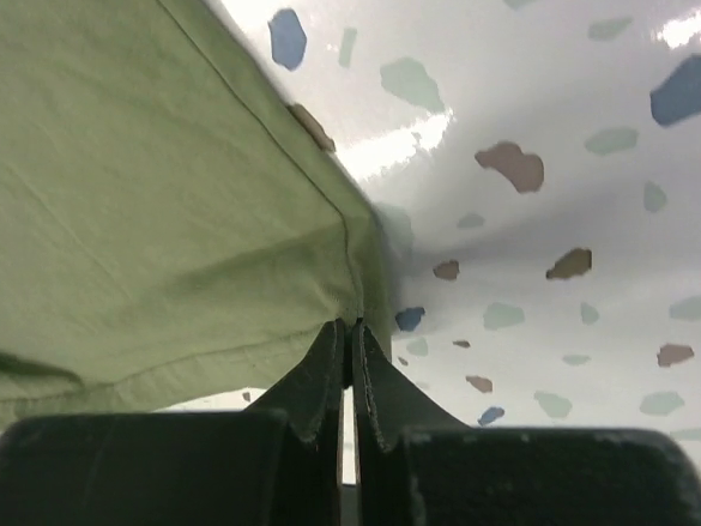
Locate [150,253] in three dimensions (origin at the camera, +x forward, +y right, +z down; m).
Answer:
(0.209, -0.089, -0.004)

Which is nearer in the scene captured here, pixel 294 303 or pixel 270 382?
pixel 294 303

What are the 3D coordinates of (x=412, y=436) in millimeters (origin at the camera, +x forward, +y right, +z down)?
(33, 4, 12)

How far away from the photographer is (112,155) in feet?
0.610

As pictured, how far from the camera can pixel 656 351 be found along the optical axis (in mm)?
145

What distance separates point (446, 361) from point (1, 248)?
0.243 meters

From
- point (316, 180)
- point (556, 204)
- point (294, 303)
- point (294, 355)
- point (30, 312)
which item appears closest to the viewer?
point (556, 204)

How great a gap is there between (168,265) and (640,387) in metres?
0.190

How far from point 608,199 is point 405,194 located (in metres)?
0.057

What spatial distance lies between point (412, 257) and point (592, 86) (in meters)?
0.073

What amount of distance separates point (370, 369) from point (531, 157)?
72 millimetres

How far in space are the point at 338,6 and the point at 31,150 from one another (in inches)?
6.18

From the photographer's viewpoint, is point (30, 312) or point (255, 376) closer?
point (255, 376)

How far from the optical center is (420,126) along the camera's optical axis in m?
0.133

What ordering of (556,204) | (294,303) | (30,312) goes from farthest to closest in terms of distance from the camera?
(30,312), (294,303), (556,204)

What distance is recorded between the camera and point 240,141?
0.160 m

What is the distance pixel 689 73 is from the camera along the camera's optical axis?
0.102 meters

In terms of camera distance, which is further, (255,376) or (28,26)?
(255,376)

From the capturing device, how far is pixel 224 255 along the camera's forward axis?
0.632ft

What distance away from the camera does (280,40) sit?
13.4 centimetres

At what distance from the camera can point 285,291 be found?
0.606 feet

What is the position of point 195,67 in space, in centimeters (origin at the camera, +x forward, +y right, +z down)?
(15.1, -4.9, -6.2)

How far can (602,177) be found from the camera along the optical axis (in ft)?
0.400
